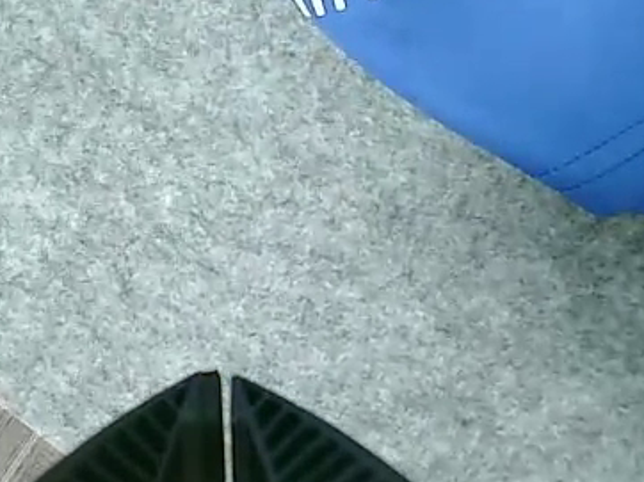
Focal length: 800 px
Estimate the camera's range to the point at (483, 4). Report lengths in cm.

19.5 cm

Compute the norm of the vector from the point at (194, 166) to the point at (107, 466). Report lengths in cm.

12.8 cm

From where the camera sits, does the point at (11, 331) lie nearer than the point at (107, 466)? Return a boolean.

false

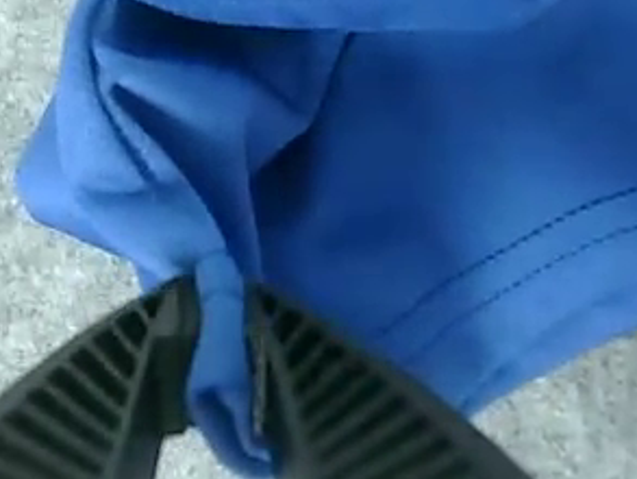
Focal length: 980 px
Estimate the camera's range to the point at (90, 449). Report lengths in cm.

10.0 cm

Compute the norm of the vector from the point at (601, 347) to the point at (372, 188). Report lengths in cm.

5.7 cm

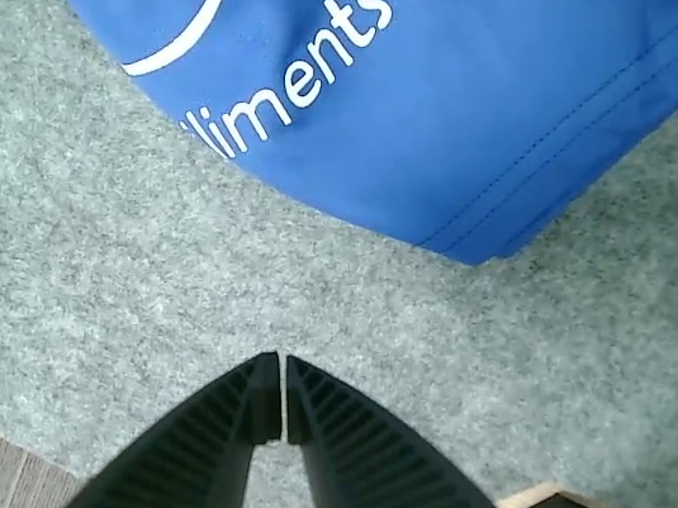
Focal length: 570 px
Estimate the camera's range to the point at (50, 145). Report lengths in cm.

20.4 cm

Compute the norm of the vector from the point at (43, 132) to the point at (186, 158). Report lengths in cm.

5.4 cm

